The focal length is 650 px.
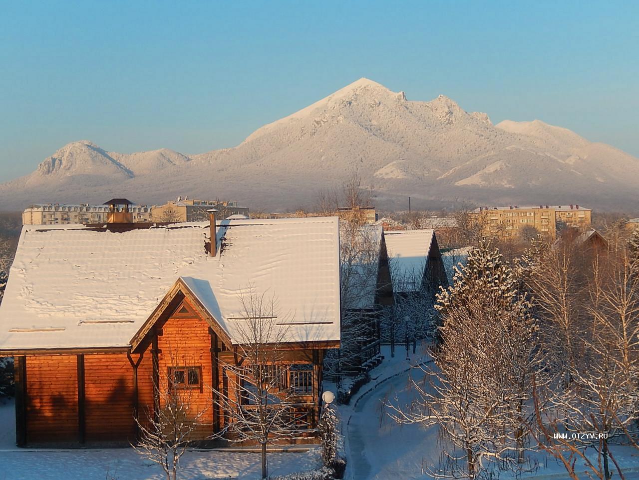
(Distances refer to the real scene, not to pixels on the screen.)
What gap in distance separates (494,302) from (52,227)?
17.2 m

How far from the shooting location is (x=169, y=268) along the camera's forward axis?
22.1 meters

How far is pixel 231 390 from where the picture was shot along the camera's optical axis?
1972cm

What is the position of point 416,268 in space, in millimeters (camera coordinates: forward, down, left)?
(46062, 1992, -6856)

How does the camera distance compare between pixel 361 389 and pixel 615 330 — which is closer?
pixel 615 330

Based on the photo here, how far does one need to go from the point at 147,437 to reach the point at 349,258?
57.8 feet

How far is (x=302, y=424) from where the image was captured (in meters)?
20.0

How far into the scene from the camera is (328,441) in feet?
59.9

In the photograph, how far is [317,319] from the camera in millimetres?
19969

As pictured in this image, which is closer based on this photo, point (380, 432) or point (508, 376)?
point (508, 376)

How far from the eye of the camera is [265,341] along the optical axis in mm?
18781

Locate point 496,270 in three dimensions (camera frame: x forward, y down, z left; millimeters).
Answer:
(31109, 1464, -8440)

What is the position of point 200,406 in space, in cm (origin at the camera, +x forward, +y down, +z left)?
(1989, 506, 362)

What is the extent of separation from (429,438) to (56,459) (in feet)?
38.4

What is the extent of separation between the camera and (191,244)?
23047mm

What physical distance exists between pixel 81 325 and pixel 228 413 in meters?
5.34

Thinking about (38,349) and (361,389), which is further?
(361,389)

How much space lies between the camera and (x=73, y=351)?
19.5 metres

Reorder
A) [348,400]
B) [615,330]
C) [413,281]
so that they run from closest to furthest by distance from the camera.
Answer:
[615,330]
[348,400]
[413,281]

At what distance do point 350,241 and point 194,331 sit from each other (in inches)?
743

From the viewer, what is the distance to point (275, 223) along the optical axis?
23906 mm

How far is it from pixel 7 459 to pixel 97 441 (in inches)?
98.1

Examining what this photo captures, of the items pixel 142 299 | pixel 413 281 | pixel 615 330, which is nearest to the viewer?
pixel 615 330
